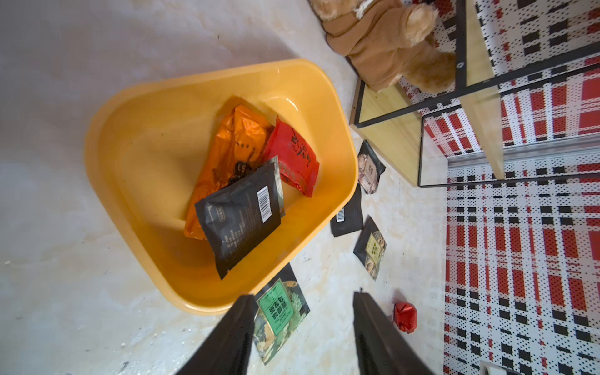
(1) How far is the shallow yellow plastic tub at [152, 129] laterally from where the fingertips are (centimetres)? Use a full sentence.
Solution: Seen from the wrist camera, the shallow yellow plastic tub at [152, 129] is offset from the fingertips by 13.2 centimetres to the left.
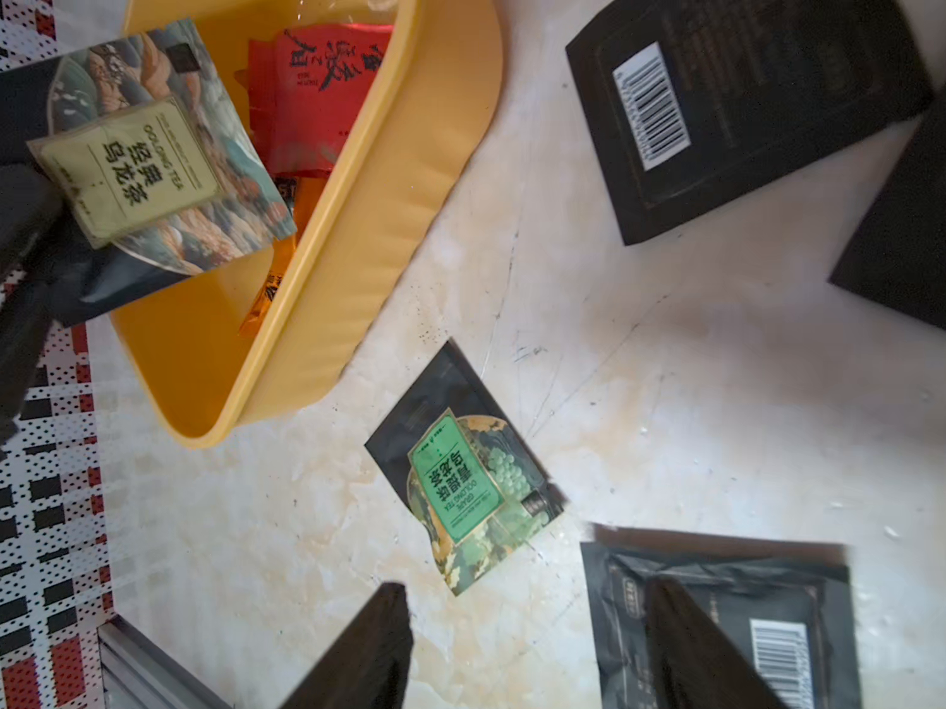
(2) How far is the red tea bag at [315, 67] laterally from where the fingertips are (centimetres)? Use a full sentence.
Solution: Seen from the wrist camera, the red tea bag at [315, 67] is offset from the fingertips by 9.3 centimetres to the left.
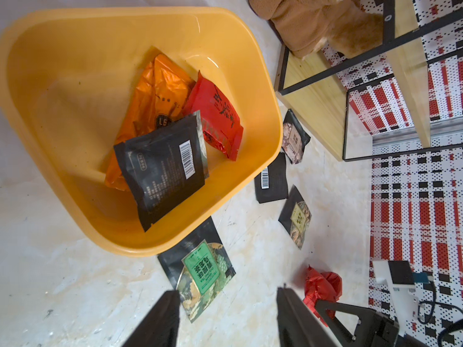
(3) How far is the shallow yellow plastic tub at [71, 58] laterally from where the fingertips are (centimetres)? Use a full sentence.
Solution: Seen from the wrist camera, the shallow yellow plastic tub at [71, 58] is offset from the fingertips by 12.0 centimetres to the left.
